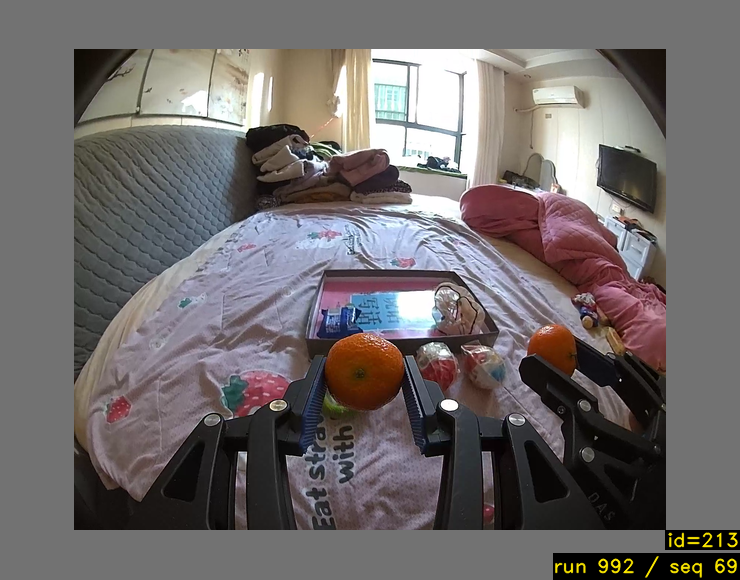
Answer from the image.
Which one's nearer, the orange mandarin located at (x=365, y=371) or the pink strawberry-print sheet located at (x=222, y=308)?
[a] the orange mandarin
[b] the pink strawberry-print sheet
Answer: [a] the orange mandarin
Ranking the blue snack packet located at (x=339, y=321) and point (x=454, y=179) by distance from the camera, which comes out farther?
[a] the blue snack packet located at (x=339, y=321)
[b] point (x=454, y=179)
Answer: [b] point (x=454, y=179)
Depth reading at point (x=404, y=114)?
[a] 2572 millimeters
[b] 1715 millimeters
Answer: [a] 2572 millimeters
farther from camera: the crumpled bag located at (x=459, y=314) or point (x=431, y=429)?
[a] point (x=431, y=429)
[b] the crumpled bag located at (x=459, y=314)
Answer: [b] the crumpled bag located at (x=459, y=314)
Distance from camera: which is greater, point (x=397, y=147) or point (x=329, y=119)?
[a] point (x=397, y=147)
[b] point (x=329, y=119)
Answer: [a] point (x=397, y=147)
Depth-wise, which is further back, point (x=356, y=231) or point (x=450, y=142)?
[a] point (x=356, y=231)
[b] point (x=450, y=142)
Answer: [b] point (x=450, y=142)
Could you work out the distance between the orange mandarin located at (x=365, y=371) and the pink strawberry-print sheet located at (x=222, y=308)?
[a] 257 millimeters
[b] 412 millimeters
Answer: [b] 412 millimeters
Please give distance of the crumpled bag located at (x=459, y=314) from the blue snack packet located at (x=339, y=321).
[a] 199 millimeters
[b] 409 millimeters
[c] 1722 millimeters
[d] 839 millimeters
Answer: [a] 199 millimeters
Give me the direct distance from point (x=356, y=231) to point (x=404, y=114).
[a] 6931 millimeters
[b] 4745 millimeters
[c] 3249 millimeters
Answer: [c] 3249 millimeters
